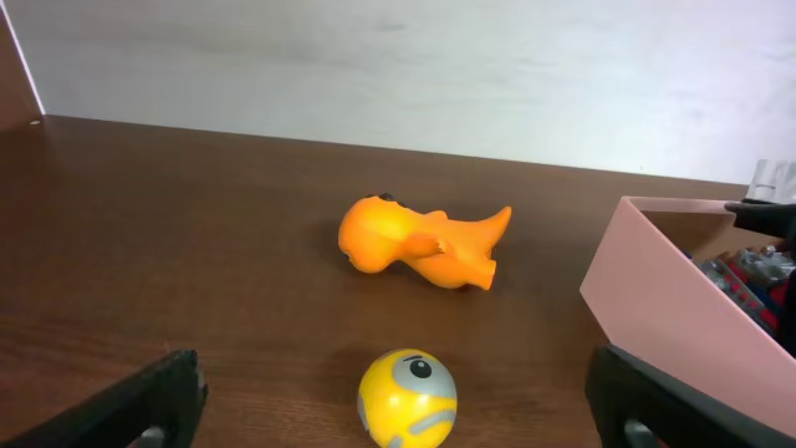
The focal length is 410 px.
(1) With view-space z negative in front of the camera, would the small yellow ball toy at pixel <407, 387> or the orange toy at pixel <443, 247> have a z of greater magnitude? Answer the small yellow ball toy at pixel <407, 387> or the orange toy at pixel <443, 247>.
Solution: The orange toy.
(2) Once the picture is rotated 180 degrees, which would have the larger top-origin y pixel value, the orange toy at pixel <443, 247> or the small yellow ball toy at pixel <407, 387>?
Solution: The orange toy.
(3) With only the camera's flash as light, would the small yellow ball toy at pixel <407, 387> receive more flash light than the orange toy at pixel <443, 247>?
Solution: Yes.
